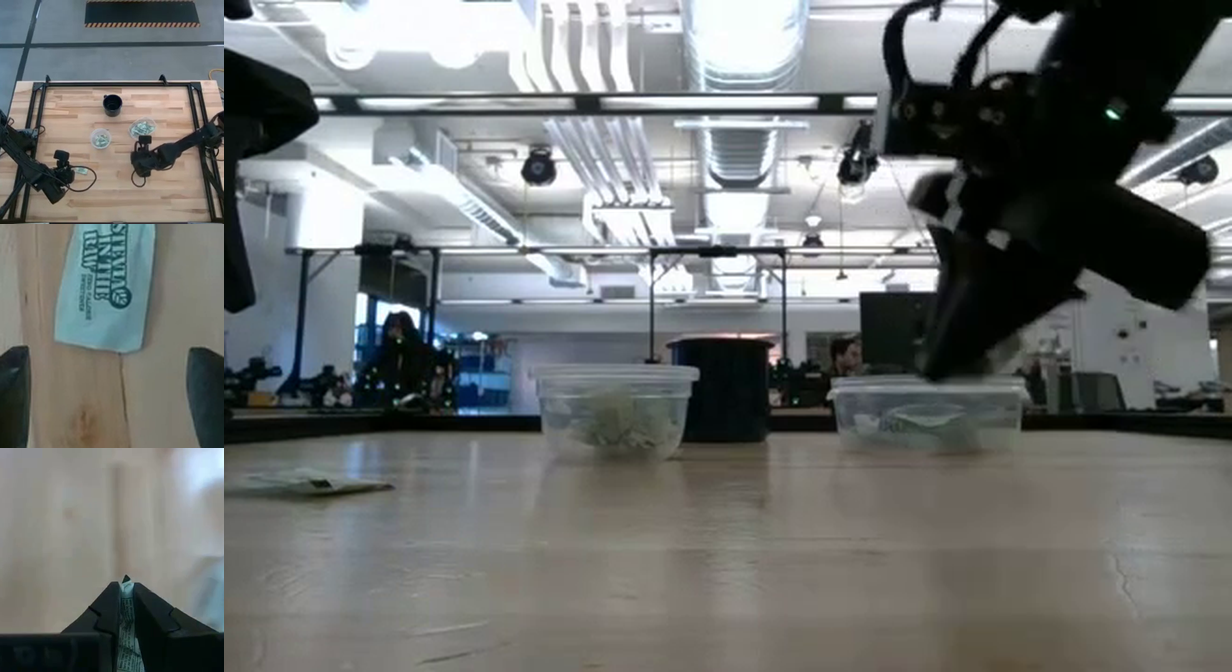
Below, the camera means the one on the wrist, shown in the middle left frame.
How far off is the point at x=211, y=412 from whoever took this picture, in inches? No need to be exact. I'd say 4 inches.
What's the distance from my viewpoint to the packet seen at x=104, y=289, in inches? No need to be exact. About 7 inches from the camera.
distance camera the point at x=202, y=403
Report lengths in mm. I'd say 101 millimeters.
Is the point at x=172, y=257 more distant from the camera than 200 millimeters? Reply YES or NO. NO.
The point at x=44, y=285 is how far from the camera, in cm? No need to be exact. About 18 centimeters from the camera.
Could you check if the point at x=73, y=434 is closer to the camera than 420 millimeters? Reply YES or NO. YES.
